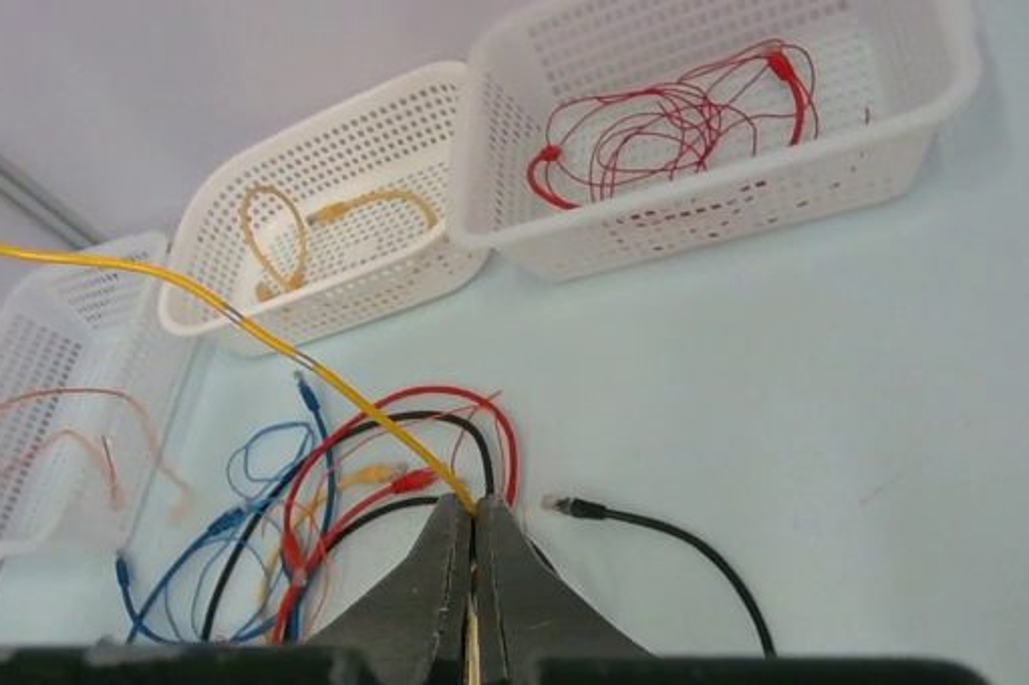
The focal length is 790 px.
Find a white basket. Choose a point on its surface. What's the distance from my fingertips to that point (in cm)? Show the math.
Where the fingertips would meet: pixel (473, 513), depth ≈ 14.9 cm
White basket: pixel (876, 5), depth ≈ 58.5 cm
Forward = object depth - fingertip depth = 58.5 - 14.9 = 43.6 cm
Right of the fingertips ≈ 30.0 cm
Down from the fingertips ≈ -33.2 cm
Straight-line distance = √(forward² + right² + down²) = √(43.6² + 30.0² + (-33.2)²) = 62.5 cm
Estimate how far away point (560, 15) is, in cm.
66.2
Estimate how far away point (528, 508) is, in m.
0.560
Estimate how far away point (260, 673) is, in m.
0.033
